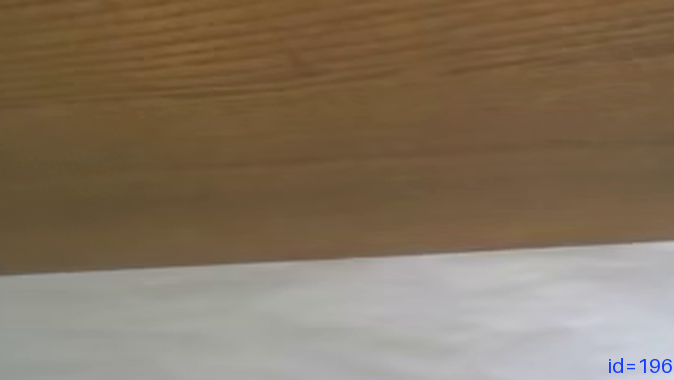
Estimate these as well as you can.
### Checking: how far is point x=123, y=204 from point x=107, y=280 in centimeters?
Just about 15.4 centimeters.

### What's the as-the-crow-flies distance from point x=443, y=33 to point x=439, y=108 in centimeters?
Best guess: 7.0 centimeters.

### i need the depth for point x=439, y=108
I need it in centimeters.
It's about 43.5 centimeters away.

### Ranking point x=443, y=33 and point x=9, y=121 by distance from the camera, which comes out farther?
Point x=9, y=121, I'd say.

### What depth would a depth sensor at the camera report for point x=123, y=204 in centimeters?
About 59.0 centimeters from the camera.

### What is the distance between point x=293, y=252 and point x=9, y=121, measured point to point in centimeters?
26.0 centimeters

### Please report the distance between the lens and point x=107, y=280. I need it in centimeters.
Close to 71.6 centimeters.

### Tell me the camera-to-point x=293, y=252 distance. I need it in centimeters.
65.4 centimeters, roughly.

